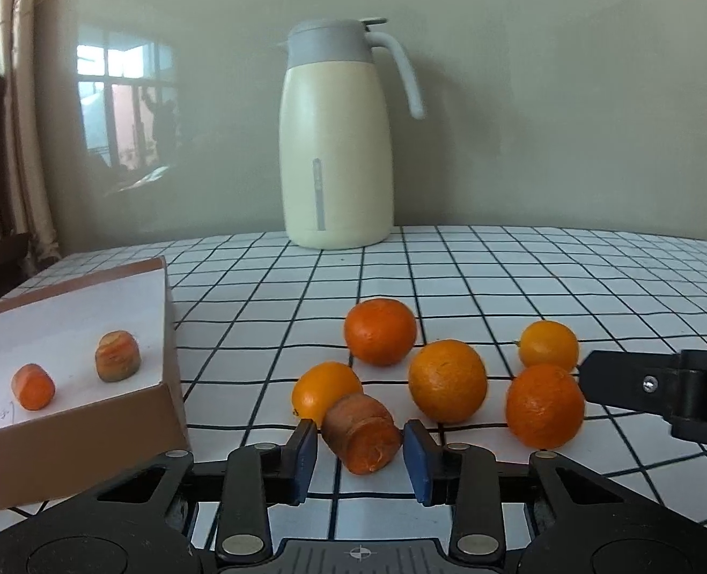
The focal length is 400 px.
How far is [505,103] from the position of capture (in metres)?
0.500

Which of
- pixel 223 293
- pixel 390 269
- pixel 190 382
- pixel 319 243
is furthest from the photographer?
pixel 319 243

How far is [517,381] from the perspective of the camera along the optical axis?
164mm

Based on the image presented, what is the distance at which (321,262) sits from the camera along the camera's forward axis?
1.366 ft

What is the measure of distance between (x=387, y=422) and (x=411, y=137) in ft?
1.550

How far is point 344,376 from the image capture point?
18.1 centimetres

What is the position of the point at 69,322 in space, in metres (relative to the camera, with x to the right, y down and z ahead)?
(-0.250, 0.024, 0.289)

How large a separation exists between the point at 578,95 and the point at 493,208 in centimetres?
23.1

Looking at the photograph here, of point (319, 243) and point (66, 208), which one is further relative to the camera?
point (66, 208)

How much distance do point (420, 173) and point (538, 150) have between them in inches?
7.09

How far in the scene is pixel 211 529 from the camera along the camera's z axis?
12.2 centimetres

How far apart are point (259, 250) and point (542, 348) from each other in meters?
0.355

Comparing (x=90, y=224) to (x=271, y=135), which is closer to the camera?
(x=271, y=135)

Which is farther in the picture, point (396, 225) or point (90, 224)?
point (90, 224)

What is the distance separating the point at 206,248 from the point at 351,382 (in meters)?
0.383

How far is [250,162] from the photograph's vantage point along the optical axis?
554mm

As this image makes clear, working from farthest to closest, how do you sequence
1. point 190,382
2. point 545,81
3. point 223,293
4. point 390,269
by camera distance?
1. point 545,81
2. point 390,269
3. point 223,293
4. point 190,382

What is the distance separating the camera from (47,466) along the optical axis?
12.5 cm

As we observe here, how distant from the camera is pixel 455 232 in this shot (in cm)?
50.0

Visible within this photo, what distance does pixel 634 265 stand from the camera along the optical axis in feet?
1.263

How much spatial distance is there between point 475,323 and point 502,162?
0.352m

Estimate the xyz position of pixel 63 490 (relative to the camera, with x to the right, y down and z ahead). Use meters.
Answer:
(-0.136, 0.088, 0.131)

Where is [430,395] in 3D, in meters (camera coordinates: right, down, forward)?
(0.034, 0.047, 0.170)
